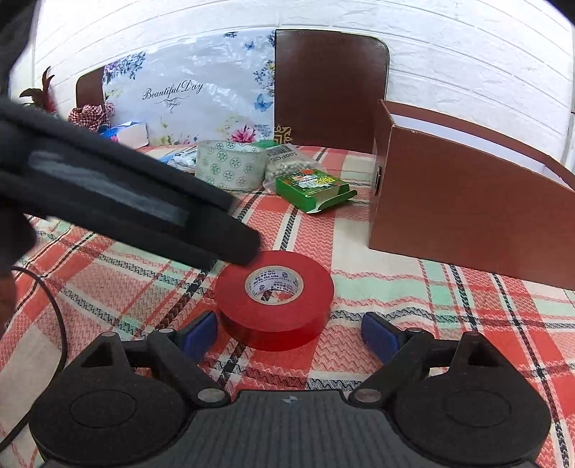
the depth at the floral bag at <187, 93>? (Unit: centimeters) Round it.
Somewhere near 46 cm.
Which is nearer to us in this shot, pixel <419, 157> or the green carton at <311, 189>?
It looks like pixel <419, 157> is nearer.
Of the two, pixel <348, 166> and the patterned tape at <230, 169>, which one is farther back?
Pixel <348, 166> is the farther one.
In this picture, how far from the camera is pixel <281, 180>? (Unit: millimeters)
Approximately 287 mm.
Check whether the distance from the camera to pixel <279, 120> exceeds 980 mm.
no
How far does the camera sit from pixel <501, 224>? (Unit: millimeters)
Its depth is about 165 mm.
